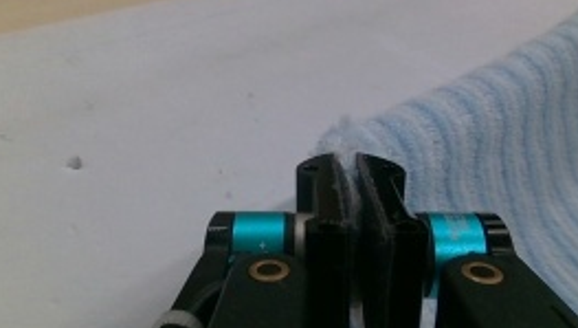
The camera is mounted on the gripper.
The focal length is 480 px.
Q1. What is the depth value of the point at (124, 274)? Use m. Leave out the unit.
A1. 0.156

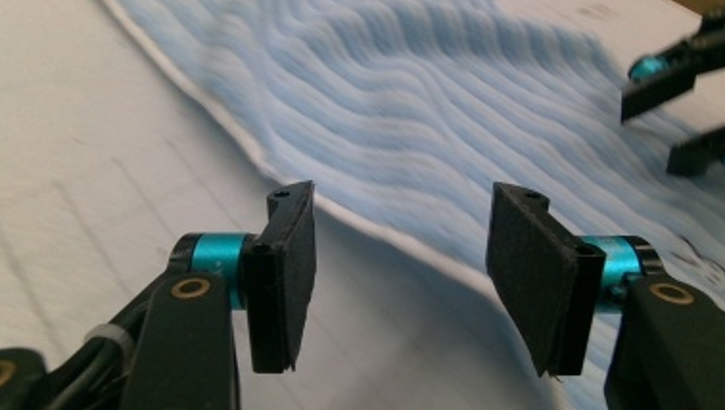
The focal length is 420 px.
Q2. What is the depth value of the point at (54, 192)? Use m. Leave out the unit.
A2. 0.139

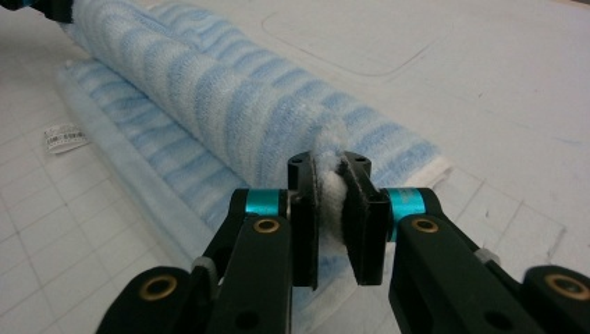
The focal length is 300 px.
Q3. What is the depth value of the point at (471, 196)? Use m. Leave out the unit.
A3. 0.157

